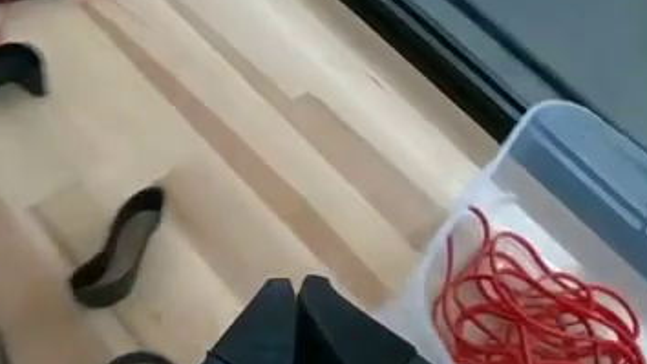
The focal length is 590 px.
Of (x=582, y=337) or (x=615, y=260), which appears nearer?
(x=582, y=337)

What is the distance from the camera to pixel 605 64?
1.938 metres

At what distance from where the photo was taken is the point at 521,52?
1.842 m

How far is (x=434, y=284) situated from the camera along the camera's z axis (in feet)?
0.959

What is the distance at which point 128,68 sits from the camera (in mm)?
299

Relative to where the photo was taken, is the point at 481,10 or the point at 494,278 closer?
the point at 494,278

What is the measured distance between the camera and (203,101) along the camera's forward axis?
0.999 ft

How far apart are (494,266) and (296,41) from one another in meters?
0.164

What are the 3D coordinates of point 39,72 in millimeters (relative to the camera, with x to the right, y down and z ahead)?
(-132, -51, 262)

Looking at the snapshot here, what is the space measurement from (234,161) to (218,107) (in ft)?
0.111

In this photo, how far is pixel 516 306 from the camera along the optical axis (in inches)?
11.56

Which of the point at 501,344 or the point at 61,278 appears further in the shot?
the point at 501,344

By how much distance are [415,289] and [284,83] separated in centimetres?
13.0

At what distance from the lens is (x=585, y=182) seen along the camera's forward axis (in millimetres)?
338

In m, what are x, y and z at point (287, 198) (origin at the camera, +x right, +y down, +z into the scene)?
(-0.018, 0.008, 0.292)

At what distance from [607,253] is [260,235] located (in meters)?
0.194

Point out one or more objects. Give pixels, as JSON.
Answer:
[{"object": "small black band", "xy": [119, 244]}]

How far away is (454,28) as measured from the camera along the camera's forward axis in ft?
5.911
